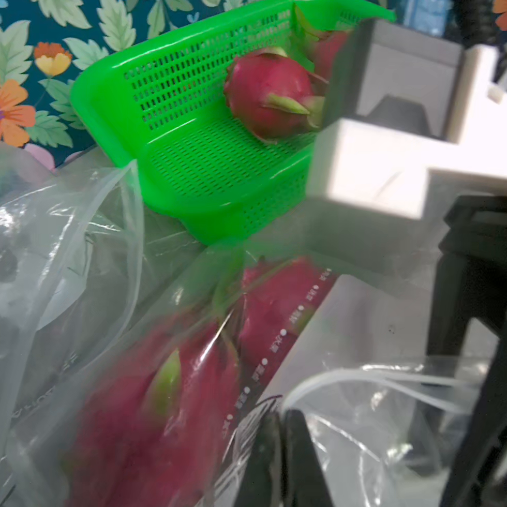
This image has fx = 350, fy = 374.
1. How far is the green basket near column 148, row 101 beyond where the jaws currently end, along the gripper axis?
around 38.4 centimetres
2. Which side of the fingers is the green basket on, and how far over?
left 17.2 centimetres
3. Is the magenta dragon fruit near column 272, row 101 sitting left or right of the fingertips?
left
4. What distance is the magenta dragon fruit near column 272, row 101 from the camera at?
around 37.7 centimetres
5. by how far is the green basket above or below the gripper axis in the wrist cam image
up 2.9 centimetres
